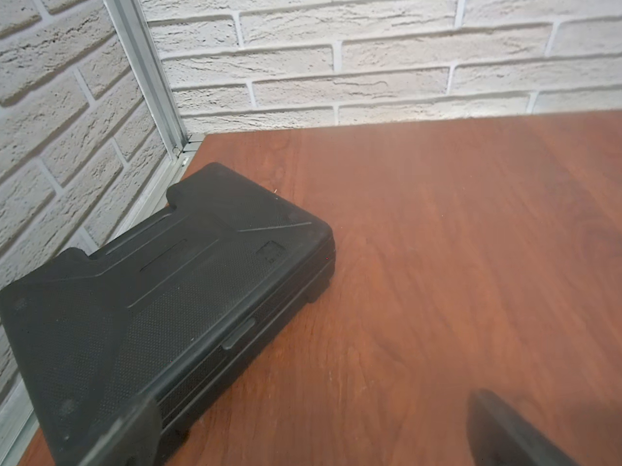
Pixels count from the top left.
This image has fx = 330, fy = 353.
**How far is the black moulded case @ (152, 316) from where the picture was taken?**
240 millimeters

**what sideways move puts the gripper in line with the black moulded case?**
left by 119 millimeters

